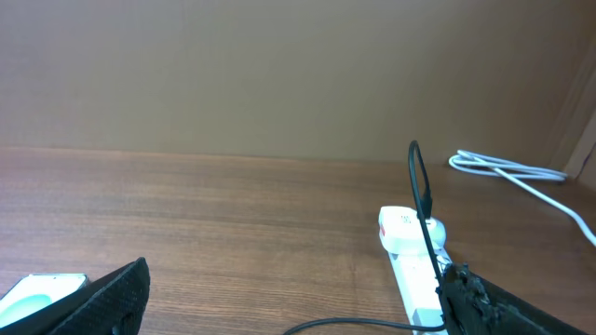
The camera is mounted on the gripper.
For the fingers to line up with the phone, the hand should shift 26.4 cm to the left.
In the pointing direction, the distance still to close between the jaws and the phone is 15.5 cm.
